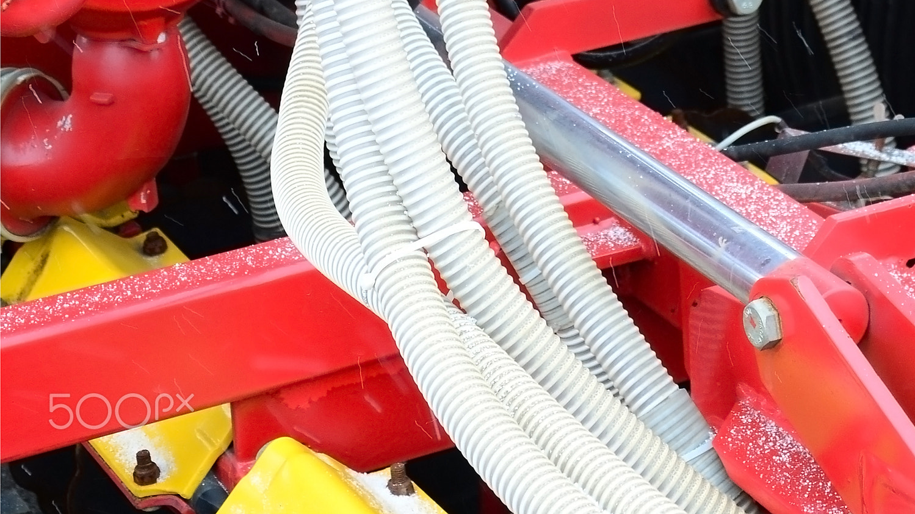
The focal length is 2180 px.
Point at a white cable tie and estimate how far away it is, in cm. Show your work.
Position in the image: (414, 250)
Endpoints: (360, 277), (477, 222)
Apparent size = √((477 − 360)² + (277 − 222)²) = 129 px
Real size ≈ 11.3 cm
Distance = focal length × real size / apparent size = 2180 × 11.3 / 129 = 191.0 cm
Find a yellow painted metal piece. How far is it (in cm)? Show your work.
Position in the image: (168, 447)
Endpoints: (100, 456), (232, 437)
Apparent size = √((232 − 100)² + (456 − 437)²) = 133 px
Real size ≈ 14.3 cm
Distance = focal length × real size / apparent size = 2180 × 14.3 / 133 = 234.4 cm
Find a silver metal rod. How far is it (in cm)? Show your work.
Position in the image: (643, 189)
Endpoints: (418, 13), (766, 272)
Apparent size = √((766 − 418)² + (272 − 13)²) = 434 px
Real size ≈ 41.9 cm
Distance = focal length × real size / apparent size = 2180 × 41.9 / 434 = 210.5 cm
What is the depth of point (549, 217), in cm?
204.2
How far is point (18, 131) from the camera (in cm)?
245.5
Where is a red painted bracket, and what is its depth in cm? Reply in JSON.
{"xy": [613, 14], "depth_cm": 267.6}
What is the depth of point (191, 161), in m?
3.100
